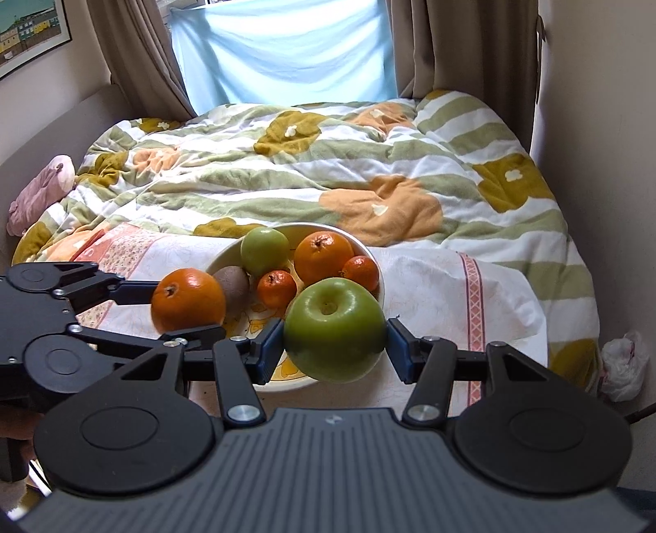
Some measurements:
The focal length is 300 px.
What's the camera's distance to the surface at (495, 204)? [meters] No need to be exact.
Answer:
0.63 meters.
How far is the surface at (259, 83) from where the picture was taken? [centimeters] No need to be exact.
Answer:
138 centimeters.
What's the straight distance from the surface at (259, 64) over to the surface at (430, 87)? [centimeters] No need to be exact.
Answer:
86 centimeters.
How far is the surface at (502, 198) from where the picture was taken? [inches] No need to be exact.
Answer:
25 inches.
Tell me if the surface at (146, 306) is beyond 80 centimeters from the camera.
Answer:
No.
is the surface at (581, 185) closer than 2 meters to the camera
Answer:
Yes.
